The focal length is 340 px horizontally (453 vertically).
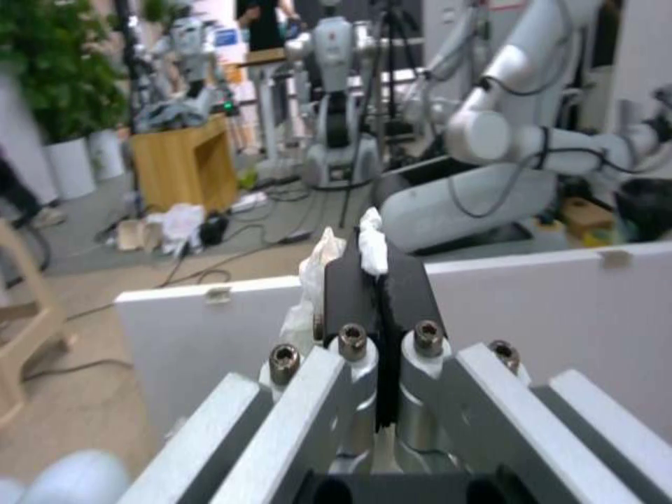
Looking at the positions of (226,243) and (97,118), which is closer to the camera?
(226,243)

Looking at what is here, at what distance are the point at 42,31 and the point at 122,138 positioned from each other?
3.200 feet

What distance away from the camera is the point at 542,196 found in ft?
3.299

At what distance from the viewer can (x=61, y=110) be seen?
3.145 m

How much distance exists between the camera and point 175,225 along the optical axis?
2110 millimetres

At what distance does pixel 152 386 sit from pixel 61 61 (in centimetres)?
344.1

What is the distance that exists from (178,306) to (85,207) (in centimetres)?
339.9

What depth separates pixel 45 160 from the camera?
124.61 inches

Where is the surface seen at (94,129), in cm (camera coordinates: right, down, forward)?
(-248.5, -96.6, 349.5)

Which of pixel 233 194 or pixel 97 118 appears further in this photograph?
pixel 97 118

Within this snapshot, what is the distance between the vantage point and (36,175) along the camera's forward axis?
10.066 ft

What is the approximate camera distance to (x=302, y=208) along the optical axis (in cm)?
245.9

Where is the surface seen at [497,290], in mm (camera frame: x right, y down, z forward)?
(287, 49, 614)

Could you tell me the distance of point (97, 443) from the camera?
3.222 feet

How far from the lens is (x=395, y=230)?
3.267 ft

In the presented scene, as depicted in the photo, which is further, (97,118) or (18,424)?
(97,118)

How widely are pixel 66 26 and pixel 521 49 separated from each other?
3.812 metres

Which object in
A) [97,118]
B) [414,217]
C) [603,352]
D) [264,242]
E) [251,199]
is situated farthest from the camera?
[97,118]

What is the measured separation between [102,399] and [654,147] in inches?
65.53

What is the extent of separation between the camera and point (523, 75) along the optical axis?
0.765 metres

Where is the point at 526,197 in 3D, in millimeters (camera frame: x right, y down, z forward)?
(550, -124, 992)

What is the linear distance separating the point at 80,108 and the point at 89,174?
48.7 centimetres

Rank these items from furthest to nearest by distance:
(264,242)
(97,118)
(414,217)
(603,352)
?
(97,118) > (264,242) > (414,217) > (603,352)
